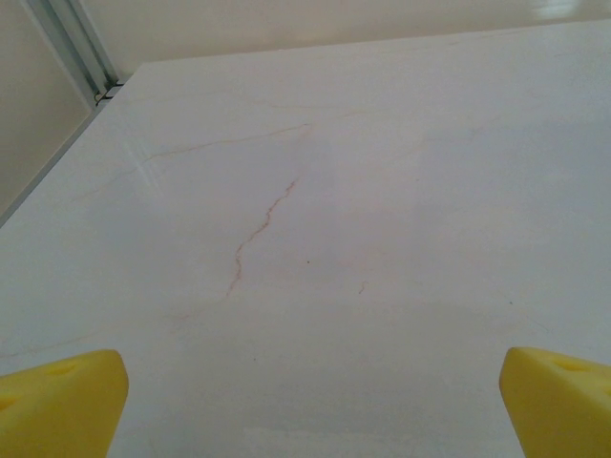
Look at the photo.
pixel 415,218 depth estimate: 218 mm
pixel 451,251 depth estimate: 199 mm
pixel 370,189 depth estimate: 240 mm
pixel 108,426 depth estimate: 88 mm
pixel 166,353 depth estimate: 181 mm
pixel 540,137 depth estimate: 252 mm
